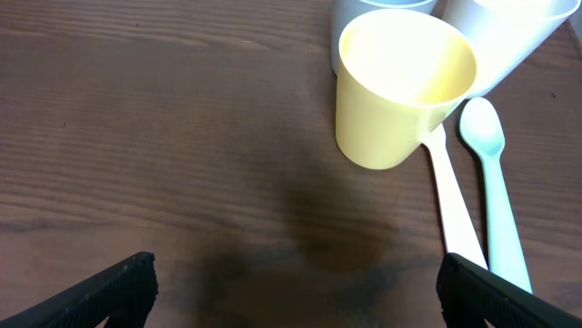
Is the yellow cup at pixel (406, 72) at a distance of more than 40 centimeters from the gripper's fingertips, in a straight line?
no
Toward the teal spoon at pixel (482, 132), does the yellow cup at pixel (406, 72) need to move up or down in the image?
down
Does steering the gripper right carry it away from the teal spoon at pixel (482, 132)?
no
